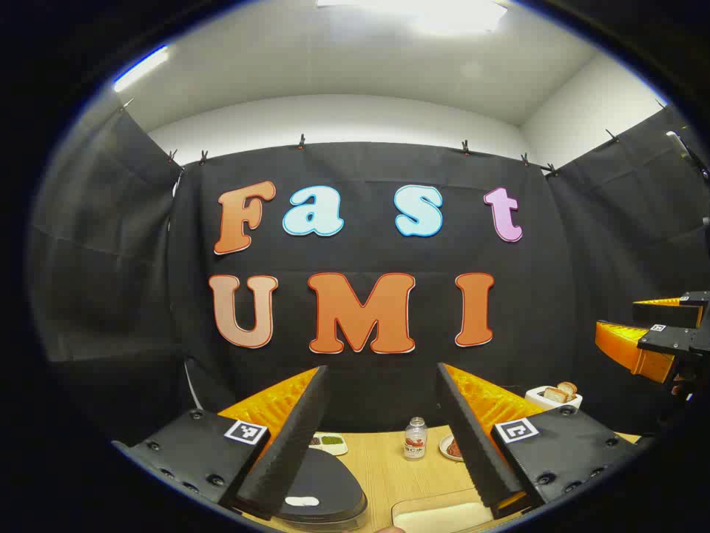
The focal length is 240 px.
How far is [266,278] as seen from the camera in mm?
812

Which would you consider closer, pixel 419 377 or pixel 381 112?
pixel 419 377

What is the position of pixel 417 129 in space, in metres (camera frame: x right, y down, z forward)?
(0.420, -1.127, 1.388)

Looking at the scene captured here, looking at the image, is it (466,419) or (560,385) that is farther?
(560,385)

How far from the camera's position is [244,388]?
783mm

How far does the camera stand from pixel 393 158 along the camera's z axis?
2.866 ft

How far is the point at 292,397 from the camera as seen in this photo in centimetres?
11.2

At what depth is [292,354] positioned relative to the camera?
77.5 centimetres

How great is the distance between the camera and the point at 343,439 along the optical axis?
63.5 centimetres

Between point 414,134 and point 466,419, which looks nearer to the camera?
point 466,419

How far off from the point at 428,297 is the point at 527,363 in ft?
1.532

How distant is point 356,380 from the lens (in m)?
0.732

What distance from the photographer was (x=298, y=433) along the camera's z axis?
86mm

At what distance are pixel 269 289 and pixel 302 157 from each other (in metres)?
0.644

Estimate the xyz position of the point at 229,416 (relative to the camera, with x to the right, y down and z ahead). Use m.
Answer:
(-0.065, 0.082, 0.081)

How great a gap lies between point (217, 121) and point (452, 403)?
83.59 inches

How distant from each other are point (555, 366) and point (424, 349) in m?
0.514

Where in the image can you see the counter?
(392, 474)

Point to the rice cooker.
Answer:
[318,488]
